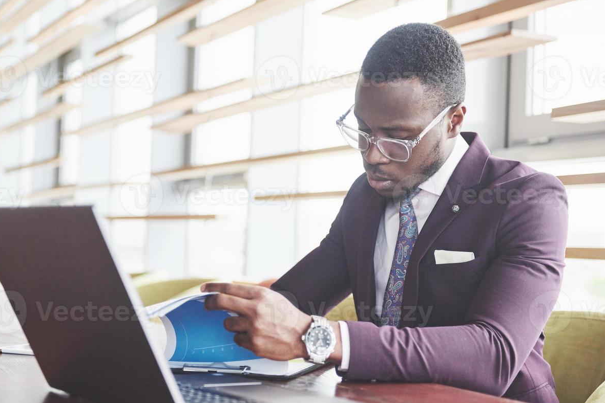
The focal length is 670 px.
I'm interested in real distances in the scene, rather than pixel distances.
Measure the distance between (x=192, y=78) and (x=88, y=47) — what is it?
151 centimetres

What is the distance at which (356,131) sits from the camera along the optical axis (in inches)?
56.0

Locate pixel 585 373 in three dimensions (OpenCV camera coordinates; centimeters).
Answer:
(58, 35, 135)

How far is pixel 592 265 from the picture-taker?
2.27 meters

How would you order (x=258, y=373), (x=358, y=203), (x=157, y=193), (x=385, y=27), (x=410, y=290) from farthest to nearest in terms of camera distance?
1. (x=157, y=193)
2. (x=385, y=27)
3. (x=358, y=203)
4. (x=410, y=290)
5. (x=258, y=373)

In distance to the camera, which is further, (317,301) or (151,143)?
(151,143)

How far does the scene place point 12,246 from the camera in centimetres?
87

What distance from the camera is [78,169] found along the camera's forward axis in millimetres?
5546

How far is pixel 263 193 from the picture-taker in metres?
3.50

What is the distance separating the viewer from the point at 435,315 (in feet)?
4.37

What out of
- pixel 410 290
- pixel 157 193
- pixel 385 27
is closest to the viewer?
pixel 410 290

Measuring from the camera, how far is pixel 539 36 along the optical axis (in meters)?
1.78

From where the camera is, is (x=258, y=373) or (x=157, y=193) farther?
(x=157, y=193)

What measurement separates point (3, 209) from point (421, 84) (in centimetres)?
86

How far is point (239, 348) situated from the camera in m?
1.08

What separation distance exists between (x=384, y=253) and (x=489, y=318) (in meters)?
0.42

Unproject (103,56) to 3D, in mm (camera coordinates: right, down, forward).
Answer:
(-1110, -811, 3755)

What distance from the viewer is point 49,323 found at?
87 centimetres

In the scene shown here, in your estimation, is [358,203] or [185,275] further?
[185,275]

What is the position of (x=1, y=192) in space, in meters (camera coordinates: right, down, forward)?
(-2.91, -0.09, 6.51)

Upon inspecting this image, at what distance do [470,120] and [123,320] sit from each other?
195cm

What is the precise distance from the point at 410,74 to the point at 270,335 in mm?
678

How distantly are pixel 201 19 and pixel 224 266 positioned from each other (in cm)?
160
